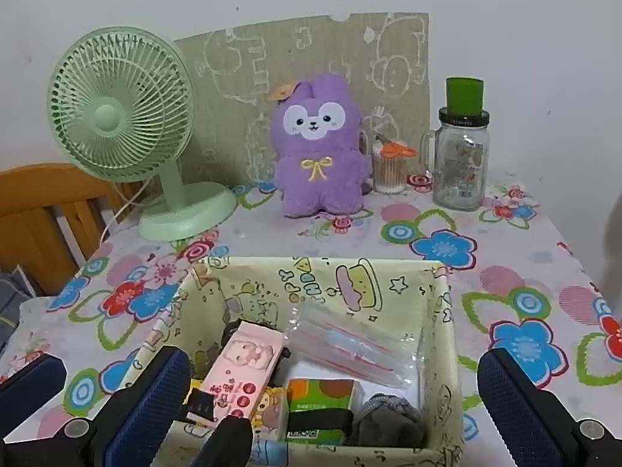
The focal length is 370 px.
With focus locked on the pink packet near (x=241, y=371), does the purple plush toy sit behind the focus or in front of the focus? behind the focus
Which of the purple plush toy or the pink packet near (x=241, y=371) could a straight wire from the camera reach only using the longer length? the purple plush toy
